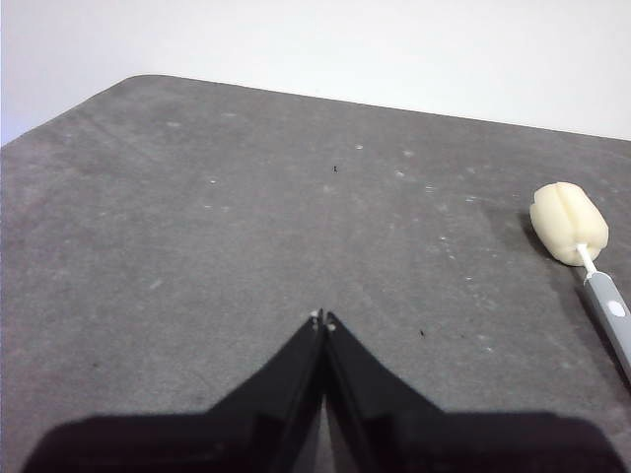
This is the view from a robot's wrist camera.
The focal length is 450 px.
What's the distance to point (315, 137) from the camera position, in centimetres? 58.7 cm
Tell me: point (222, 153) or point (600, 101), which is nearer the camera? point (222, 153)
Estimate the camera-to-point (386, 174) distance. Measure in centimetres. 51.6 cm
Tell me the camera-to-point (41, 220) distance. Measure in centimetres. 35.5 cm
